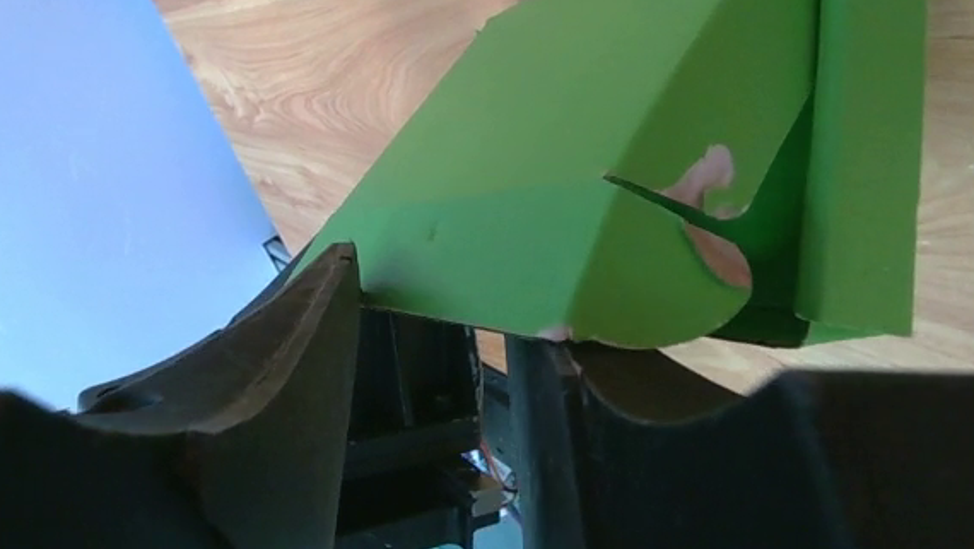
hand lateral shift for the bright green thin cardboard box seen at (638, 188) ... Right by 3.6 cm
